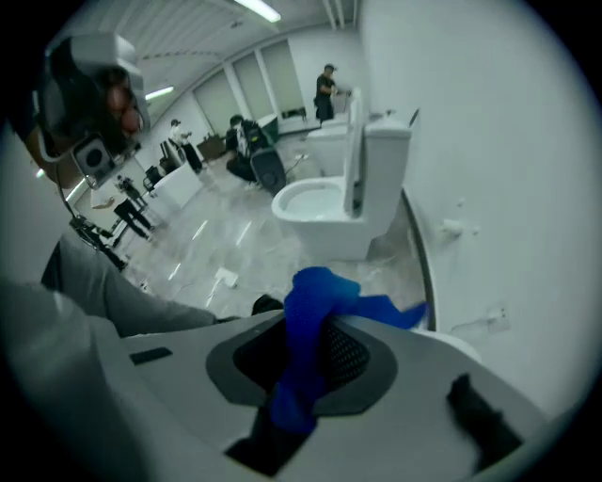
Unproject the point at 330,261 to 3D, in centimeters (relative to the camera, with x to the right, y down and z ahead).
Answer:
(18.4, 13.4, 95.6)

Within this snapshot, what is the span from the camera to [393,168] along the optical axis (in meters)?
0.361

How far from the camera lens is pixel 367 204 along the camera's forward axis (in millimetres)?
505

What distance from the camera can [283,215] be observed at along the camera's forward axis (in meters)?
0.721

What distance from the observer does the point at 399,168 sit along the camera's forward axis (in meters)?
0.355

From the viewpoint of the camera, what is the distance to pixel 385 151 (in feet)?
1.074

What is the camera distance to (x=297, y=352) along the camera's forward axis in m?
0.083

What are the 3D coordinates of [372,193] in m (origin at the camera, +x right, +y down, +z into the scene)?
(0.241, -0.170, 0.458)

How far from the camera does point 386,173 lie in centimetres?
38.4

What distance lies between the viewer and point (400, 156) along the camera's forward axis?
12.86 inches

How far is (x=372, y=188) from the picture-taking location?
442 mm
